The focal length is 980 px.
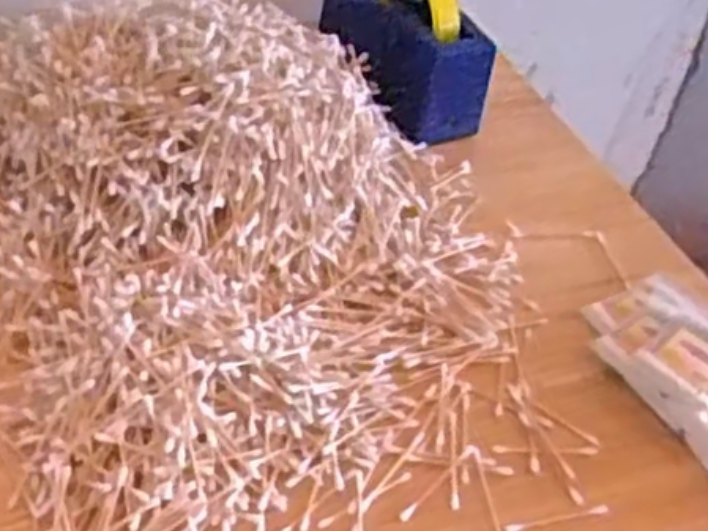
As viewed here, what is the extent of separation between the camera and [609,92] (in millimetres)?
1320

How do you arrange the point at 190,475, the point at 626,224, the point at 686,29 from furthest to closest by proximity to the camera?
the point at 686,29
the point at 626,224
the point at 190,475

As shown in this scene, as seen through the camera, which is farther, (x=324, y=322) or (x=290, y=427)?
(x=324, y=322)

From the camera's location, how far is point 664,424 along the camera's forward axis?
27.58 inches

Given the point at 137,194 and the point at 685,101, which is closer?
the point at 137,194

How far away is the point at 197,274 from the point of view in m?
0.707

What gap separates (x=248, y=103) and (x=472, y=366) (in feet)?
0.839

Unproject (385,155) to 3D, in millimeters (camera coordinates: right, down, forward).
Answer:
(27, -94, 839)

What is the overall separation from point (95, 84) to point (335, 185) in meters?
0.197

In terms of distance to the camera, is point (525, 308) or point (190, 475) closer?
point (190, 475)

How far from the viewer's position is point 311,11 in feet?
3.276

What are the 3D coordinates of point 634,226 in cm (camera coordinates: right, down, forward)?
(24.1, -3.4, 86.0)

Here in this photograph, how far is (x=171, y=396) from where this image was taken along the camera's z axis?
24.02 inches

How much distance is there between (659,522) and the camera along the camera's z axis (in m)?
0.649

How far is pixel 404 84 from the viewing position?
0.926 m

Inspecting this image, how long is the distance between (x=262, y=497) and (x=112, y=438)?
0.100m

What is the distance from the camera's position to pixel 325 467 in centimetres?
62.9

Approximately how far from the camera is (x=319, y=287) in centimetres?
73.9

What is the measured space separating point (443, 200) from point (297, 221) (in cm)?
16.5

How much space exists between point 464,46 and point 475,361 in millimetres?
311

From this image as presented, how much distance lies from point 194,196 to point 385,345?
17.9cm

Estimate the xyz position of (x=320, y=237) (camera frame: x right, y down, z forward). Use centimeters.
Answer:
(-2.6, -2.2, 75.4)

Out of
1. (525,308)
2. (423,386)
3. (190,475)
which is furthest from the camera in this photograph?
(525,308)
